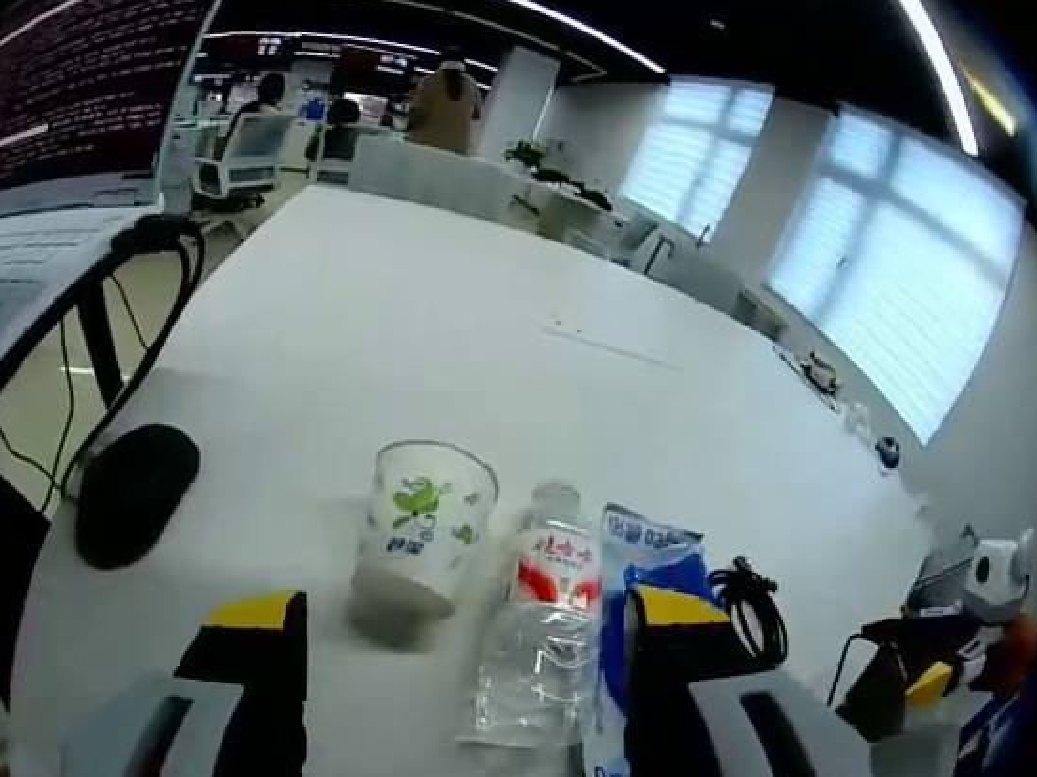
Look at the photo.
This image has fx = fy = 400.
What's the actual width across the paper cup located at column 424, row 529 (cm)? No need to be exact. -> 6 cm
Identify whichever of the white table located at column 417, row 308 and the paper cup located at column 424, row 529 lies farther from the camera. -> the white table
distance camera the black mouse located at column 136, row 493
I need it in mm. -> 167 mm
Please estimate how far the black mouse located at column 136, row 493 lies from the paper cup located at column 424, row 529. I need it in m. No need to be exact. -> 0.17 m
